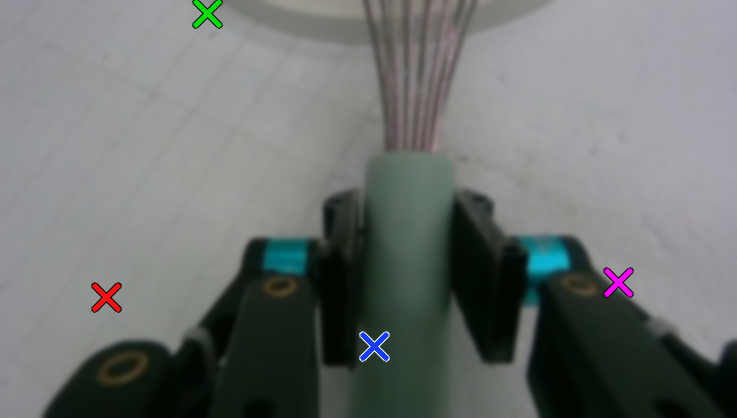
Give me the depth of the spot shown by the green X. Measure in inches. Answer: Around 6.1 inches.
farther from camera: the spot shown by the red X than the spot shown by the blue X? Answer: Yes.
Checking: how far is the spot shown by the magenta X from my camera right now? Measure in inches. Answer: I'd say 4.3 inches.
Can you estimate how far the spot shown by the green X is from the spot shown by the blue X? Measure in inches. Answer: Close to 5.7 inches.
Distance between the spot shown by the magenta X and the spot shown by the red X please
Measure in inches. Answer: Approximately 5.9 inches.
